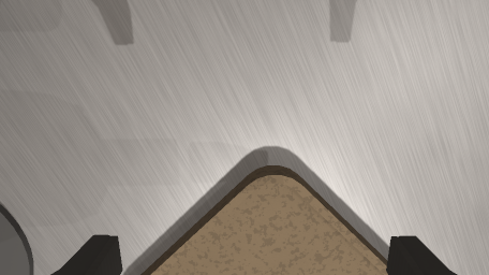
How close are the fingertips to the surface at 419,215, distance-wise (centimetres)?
Close to 12.0 centimetres.
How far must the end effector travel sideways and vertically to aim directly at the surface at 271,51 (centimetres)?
0.8 centimetres right and 5.5 centimetres up to line up with the surface at 271,51.
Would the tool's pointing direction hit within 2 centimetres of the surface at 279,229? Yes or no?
No
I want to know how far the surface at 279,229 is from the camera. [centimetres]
18.6 centimetres.
